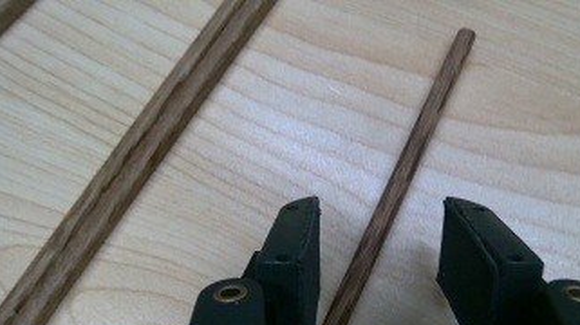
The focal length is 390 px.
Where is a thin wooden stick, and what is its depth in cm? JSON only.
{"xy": [24, 311], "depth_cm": 11.0}
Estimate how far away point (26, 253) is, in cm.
11.6
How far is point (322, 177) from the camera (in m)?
0.125
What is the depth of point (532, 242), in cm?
11.8
